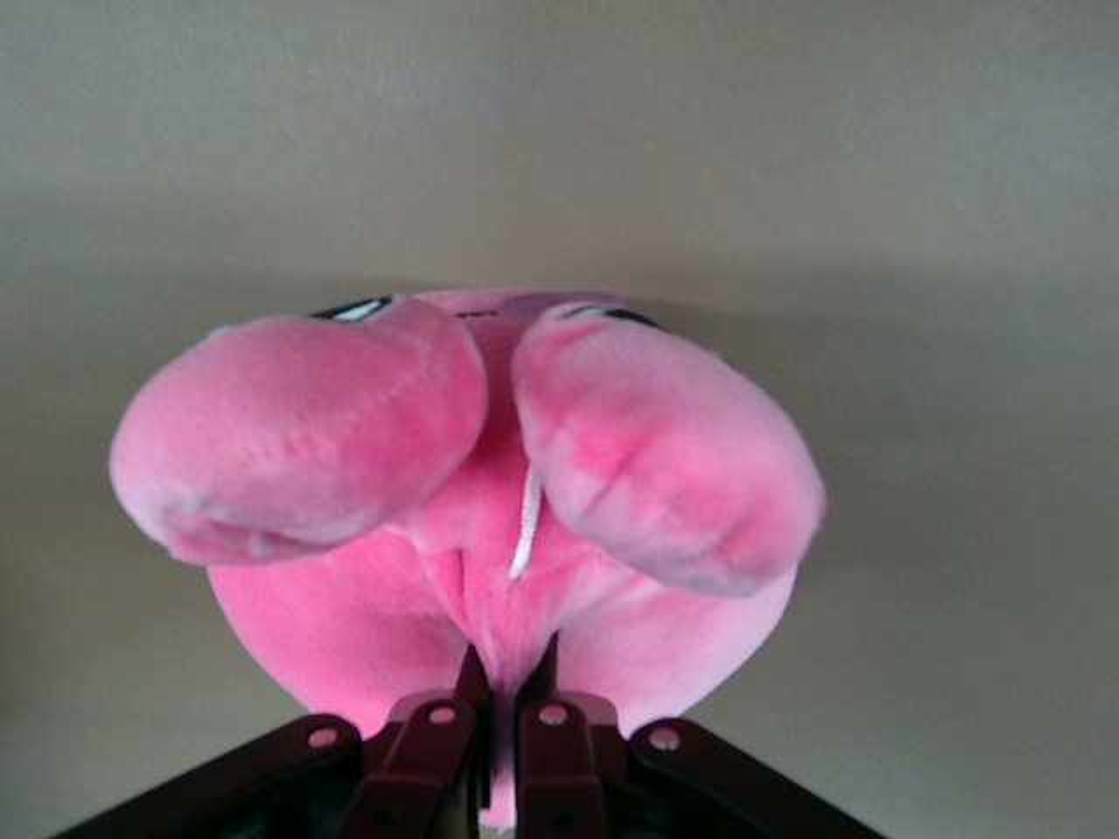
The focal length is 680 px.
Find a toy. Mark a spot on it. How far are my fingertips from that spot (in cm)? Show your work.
Where the fingertips would meet: pixel (519, 668), depth: about 16.4 cm
Toy: pixel (403, 479), depth: about 11.4 cm
Ahead = object depth - fingertip depth = 11.4 - 16.4 = -5.0 cm
Right of the fingertips: about -1.6 cm
Down from the fingertips: about -5.0 cm
Straight-line distance = sqrt(ahead^2 + right^2 + down^2) = sqrt((-5.0)^2 + (-1.6)^2 + (-5.0)^2) = 7.2 cm
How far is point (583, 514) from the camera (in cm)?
10.8
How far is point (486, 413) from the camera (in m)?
0.14
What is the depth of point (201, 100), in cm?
23.9
